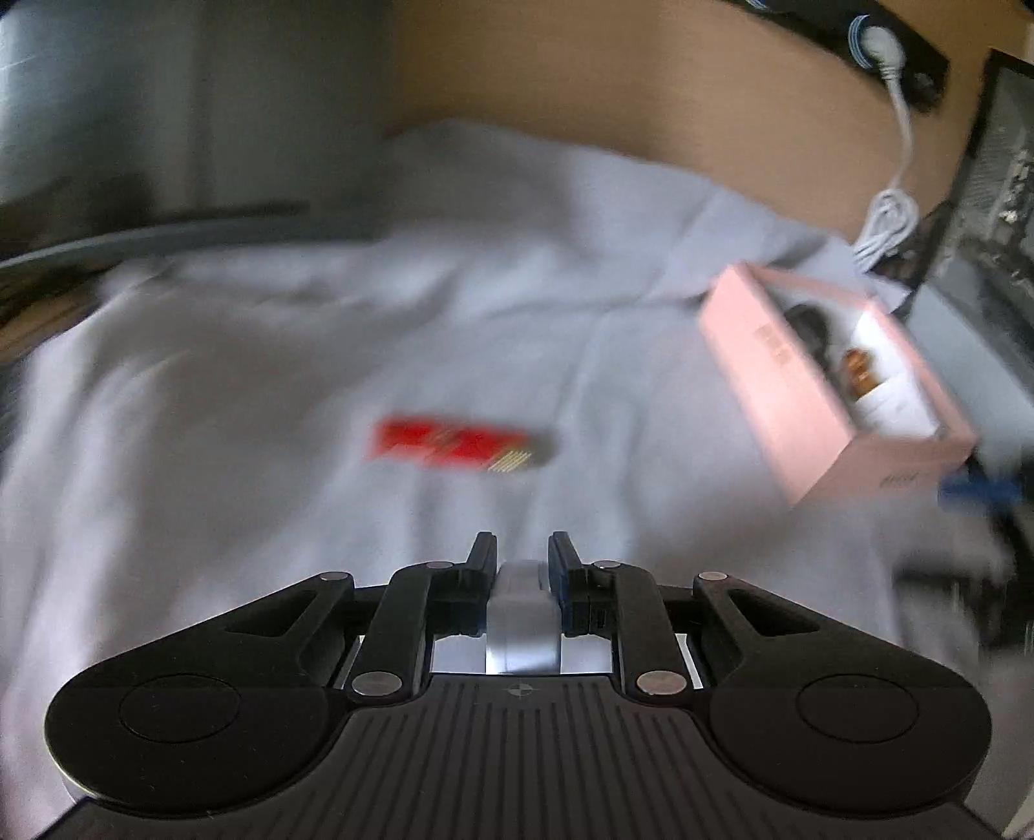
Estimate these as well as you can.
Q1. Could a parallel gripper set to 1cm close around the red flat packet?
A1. No.

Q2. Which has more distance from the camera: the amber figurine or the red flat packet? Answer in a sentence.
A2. That's the amber figurine.

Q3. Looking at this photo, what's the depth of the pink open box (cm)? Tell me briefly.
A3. Roughly 27.4cm from the viewpoint.

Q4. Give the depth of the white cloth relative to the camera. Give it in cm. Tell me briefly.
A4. Around 24.4cm.

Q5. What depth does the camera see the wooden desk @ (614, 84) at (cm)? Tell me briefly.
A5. Around 31.9cm.

